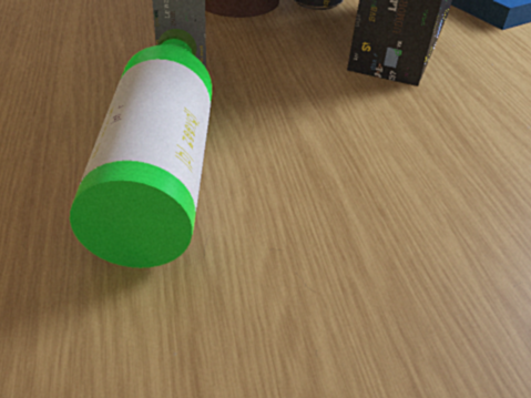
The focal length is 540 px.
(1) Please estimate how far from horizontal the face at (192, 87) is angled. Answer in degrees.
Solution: Around 45°.
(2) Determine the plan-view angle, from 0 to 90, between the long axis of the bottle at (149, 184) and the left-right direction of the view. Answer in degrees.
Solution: Around 90°.
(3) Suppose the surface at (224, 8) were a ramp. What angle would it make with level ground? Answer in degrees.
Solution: Around 85°.
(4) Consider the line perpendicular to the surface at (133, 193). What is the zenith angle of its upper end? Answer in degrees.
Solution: Around 90°.
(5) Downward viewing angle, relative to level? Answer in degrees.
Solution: Around 42°.
